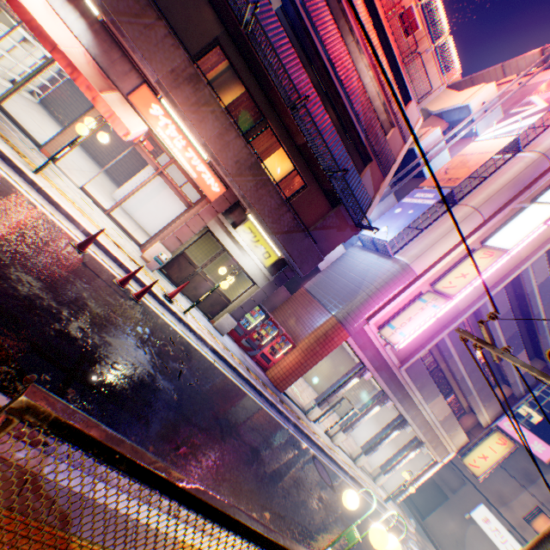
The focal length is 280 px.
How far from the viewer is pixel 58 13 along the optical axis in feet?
25.6

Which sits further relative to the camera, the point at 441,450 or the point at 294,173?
the point at 441,450

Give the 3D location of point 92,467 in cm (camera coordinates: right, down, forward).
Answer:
(-239, 253, 360)

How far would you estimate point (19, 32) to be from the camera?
30.9ft

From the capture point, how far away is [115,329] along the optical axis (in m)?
6.14

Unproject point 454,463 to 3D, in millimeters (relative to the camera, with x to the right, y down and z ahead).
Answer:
(17602, 18531, 27016)

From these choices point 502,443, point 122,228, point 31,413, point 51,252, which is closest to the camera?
point 31,413

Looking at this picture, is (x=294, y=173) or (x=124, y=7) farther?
(x=294, y=173)

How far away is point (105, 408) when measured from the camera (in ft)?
14.6

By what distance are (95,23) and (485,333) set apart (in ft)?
41.3

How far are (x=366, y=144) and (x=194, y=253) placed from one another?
31.3 feet

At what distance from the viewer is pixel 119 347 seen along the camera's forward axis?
228 inches

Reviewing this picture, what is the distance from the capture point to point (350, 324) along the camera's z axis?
1372 cm

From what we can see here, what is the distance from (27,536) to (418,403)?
62.0 ft

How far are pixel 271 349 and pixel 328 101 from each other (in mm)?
11903

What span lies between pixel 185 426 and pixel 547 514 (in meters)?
32.0

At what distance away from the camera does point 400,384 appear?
16.1 meters

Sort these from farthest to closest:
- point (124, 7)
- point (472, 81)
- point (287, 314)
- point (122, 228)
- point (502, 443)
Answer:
1. point (472, 81)
2. point (502, 443)
3. point (287, 314)
4. point (122, 228)
5. point (124, 7)

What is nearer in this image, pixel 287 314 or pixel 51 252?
pixel 51 252

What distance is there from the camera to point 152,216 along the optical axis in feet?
42.6

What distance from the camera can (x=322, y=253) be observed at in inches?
443

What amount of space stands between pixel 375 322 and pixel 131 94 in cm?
1376

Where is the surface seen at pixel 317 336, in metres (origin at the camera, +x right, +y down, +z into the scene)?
(2.14, 3.08, 13.80)
